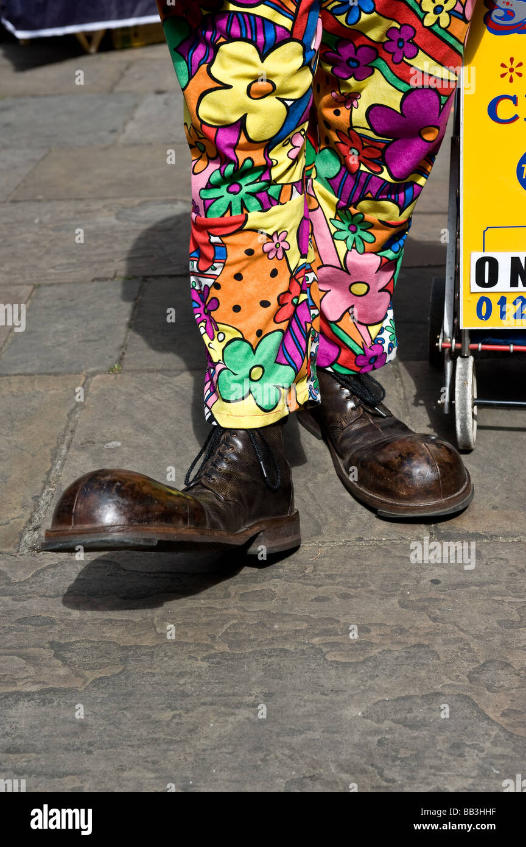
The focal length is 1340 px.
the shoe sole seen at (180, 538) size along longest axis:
0.35m
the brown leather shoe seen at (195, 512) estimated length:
0.36m
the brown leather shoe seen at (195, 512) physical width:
0.16m
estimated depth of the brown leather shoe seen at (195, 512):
1.87m
